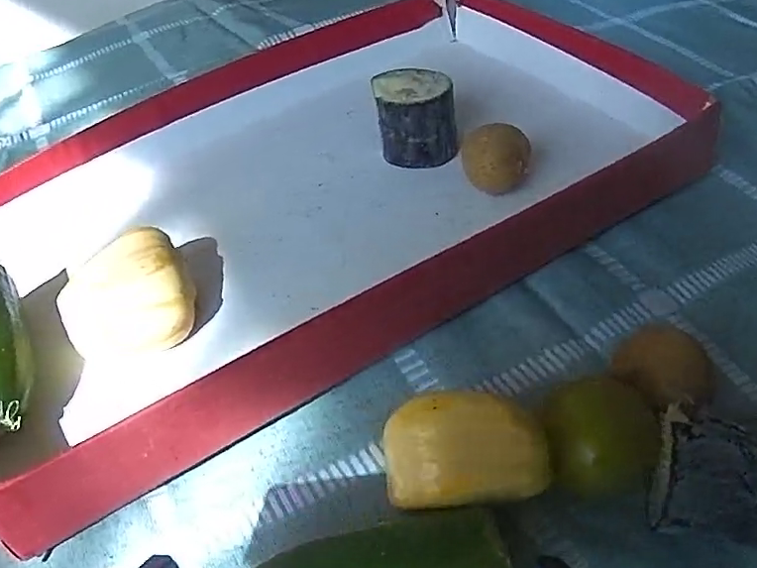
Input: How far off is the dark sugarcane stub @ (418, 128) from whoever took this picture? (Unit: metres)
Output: about 0.294 metres
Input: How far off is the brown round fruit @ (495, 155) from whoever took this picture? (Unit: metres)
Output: about 0.275 metres
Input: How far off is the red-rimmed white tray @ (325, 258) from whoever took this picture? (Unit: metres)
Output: about 0.277 metres
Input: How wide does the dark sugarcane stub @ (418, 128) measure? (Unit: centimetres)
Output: about 3.2 centimetres
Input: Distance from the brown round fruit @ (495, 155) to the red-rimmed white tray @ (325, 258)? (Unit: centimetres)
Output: about 7.8 centimetres
